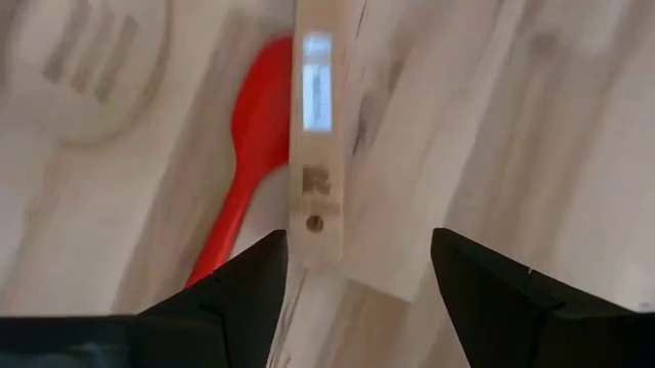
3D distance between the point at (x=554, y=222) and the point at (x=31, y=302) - 0.26 m
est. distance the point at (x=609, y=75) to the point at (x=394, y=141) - 0.11 m
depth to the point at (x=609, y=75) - 0.16 m
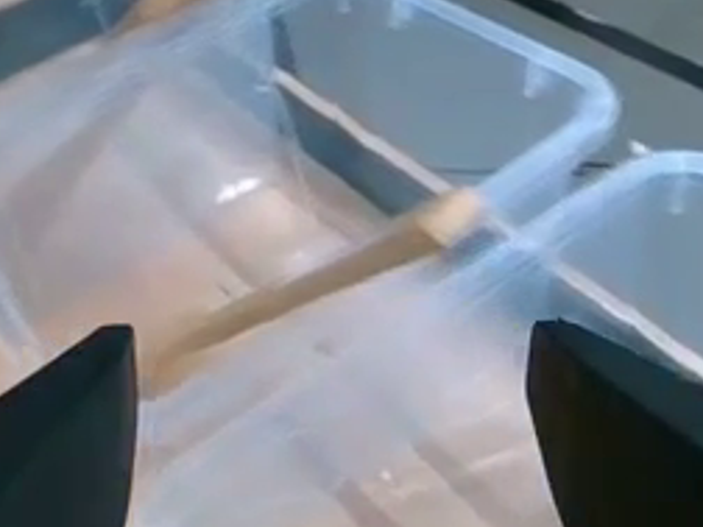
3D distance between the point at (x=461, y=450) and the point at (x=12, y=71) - 0.49 m
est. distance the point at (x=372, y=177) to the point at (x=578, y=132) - 0.22 m
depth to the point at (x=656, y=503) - 0.08 m
